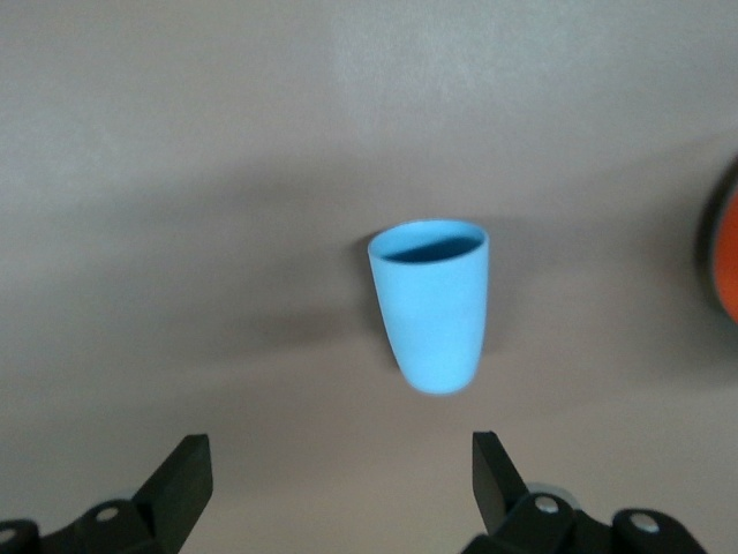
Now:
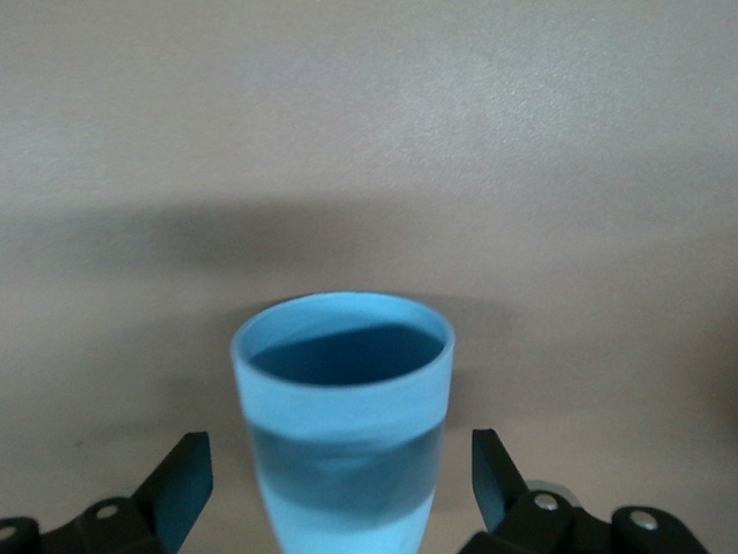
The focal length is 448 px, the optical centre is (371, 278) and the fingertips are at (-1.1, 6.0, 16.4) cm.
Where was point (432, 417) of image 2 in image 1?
[476, 294]
